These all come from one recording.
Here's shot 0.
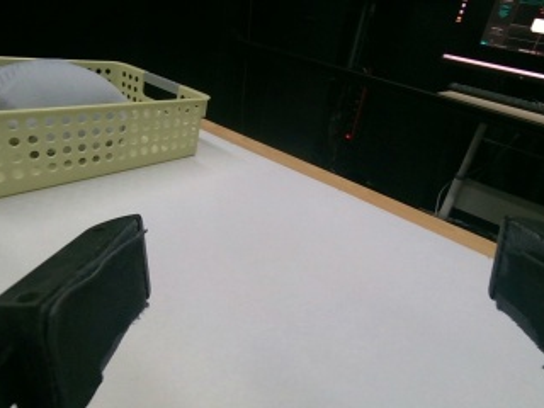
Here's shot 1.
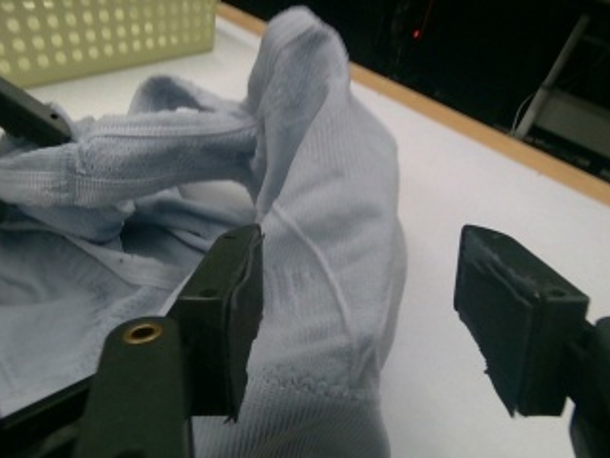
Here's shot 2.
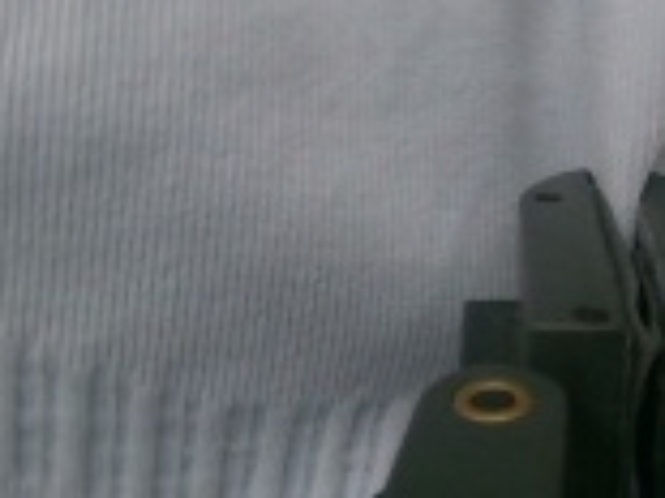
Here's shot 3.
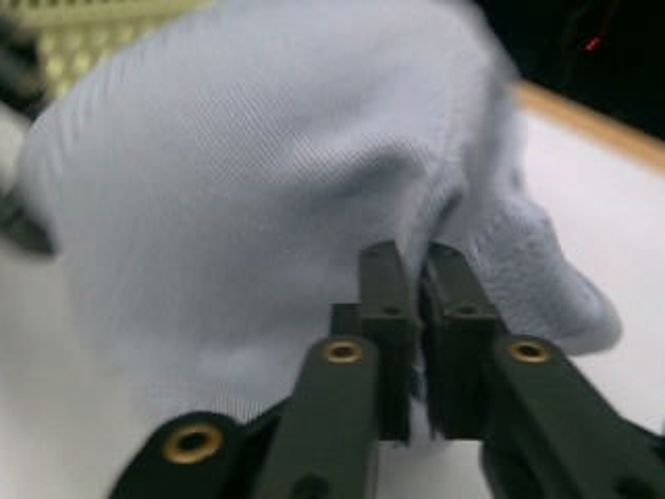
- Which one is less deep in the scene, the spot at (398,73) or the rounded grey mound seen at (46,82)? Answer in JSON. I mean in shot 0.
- {"value": "rounded grey mound seen at (46,82)"}
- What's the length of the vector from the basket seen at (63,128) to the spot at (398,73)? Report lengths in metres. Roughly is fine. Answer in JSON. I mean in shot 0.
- {"value_m": 1.6}
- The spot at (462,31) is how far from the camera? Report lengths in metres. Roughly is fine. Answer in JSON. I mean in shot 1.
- {"value_m": 1.8}
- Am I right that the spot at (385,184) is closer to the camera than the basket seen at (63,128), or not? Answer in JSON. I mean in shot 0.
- {"value": false}
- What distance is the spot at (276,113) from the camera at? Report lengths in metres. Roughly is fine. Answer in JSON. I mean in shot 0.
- {"value_m": 1.8}
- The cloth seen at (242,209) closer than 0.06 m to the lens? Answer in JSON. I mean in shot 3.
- {"value": false}
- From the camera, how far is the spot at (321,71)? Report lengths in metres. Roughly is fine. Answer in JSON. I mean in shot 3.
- {"value_m": 0.1}
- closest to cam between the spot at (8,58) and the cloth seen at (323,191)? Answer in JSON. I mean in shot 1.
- {"value": "cloth seen at (323,191)"}
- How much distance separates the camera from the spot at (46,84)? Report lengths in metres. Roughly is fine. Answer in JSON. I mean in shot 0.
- {"value_m": 0.4}
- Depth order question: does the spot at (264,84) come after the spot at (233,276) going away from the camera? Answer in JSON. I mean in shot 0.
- {"value": true}
